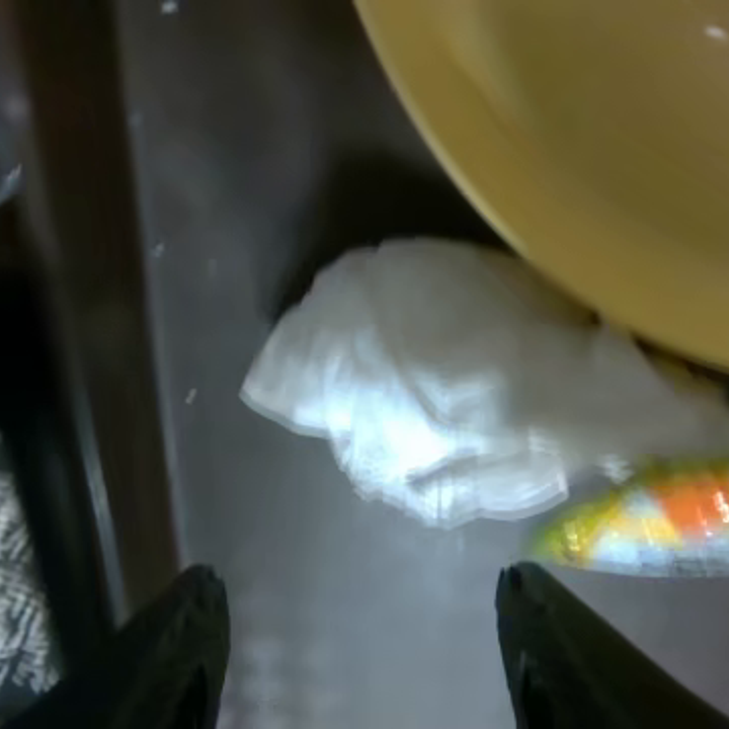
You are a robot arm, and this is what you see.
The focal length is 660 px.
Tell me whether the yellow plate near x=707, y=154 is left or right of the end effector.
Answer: right
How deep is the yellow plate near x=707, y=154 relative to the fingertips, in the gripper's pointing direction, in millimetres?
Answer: 38 millimetres
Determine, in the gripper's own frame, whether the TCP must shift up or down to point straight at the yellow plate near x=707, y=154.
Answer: up
